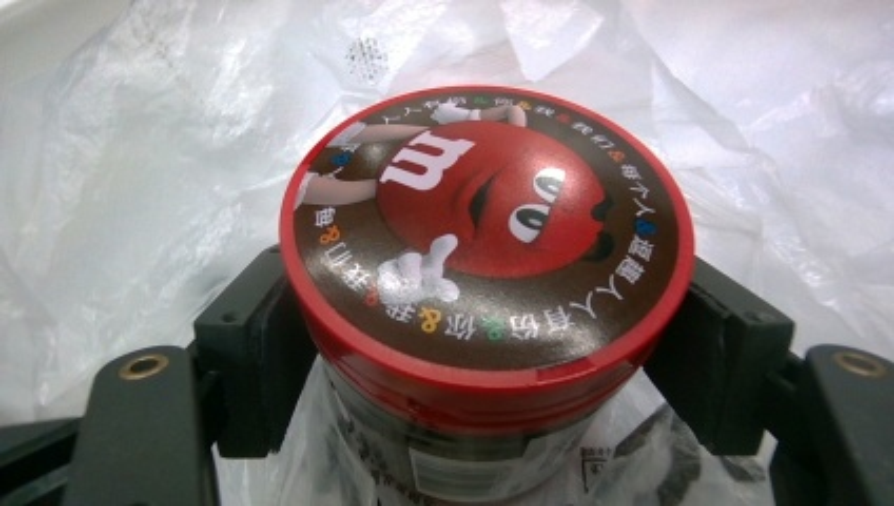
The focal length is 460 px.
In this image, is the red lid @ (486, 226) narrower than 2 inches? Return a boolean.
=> false
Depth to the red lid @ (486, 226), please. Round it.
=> about 3 inches
